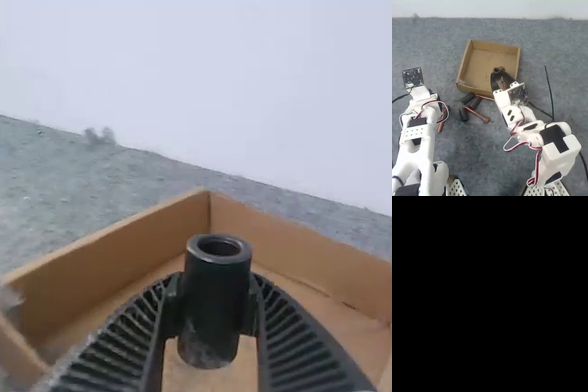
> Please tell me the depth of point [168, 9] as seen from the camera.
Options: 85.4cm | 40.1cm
40.1cm
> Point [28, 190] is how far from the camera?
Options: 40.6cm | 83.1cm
40.6cm
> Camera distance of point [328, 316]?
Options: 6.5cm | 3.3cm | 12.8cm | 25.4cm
25.4cm
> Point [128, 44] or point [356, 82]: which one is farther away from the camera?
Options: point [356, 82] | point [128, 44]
point [128, 44]
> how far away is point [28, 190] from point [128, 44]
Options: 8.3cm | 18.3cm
18.3cm
